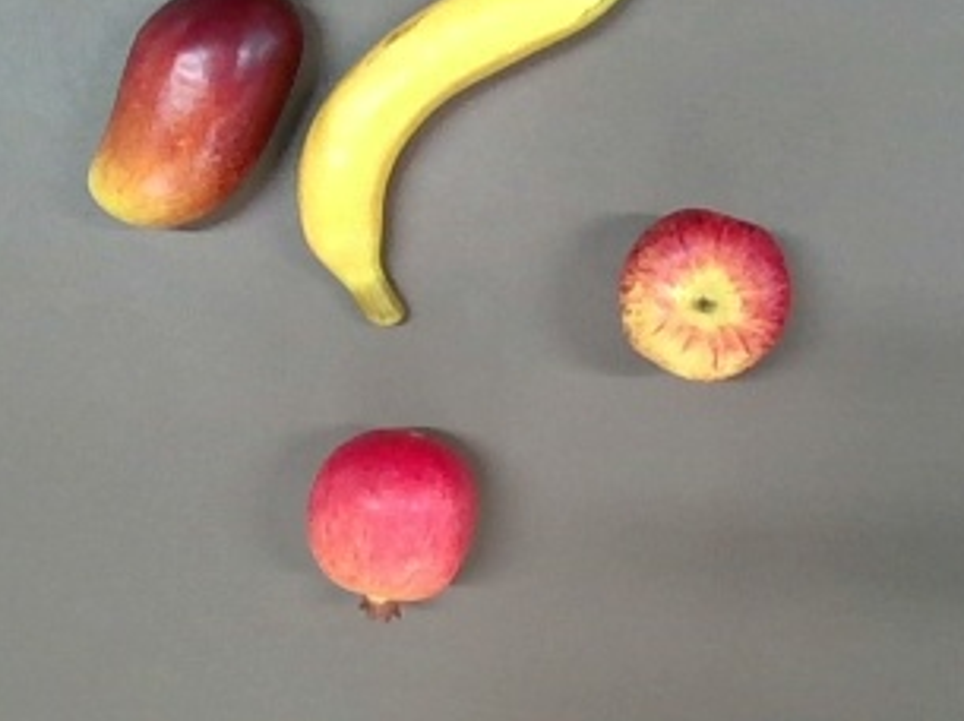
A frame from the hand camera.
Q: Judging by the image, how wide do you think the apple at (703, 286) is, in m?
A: Around 0.073 meters, I'd say.
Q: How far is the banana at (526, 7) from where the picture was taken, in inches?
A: Somewhere near 20.4 inches.
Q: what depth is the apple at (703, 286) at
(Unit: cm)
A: I'd say 51.2 centimeters.
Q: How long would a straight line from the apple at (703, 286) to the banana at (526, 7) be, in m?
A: That's roughly 0.141 meters.
